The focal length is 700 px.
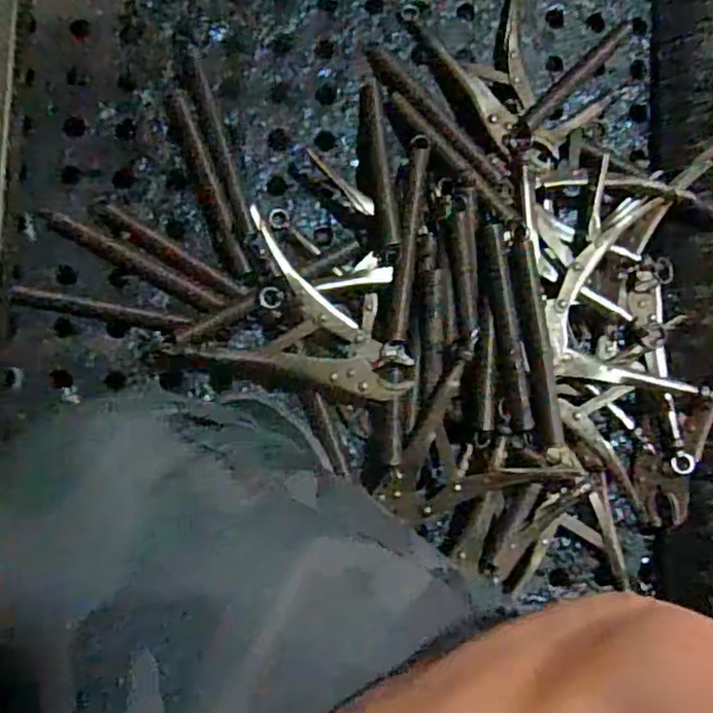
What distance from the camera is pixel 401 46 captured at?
2.382 ft

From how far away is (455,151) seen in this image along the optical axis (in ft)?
2.244

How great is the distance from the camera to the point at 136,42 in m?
0.728

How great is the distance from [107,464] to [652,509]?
54.9 cm

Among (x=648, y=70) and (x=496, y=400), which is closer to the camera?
(x=496, y=400)

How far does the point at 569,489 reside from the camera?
68.1 cm

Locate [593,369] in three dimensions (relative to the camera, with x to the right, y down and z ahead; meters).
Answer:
(0.231, 0.012, 0.660)

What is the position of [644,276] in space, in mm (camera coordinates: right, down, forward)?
(306, -85, 714)

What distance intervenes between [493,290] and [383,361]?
4.93 inches

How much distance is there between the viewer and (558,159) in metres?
0.695

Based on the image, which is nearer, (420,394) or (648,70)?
(420,394)

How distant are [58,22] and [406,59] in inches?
13.85

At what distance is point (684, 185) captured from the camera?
2.221 feet

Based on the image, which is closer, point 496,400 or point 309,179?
point 496,400

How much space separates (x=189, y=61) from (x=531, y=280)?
1.371 feet

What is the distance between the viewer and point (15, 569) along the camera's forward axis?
2.246 feet

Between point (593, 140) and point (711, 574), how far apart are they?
1.519 ft

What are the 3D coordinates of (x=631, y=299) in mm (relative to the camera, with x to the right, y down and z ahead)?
(292, -61, 716)

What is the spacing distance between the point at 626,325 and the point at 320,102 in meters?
0.392

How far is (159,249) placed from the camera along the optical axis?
0.714 metres

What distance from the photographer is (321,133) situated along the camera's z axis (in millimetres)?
728
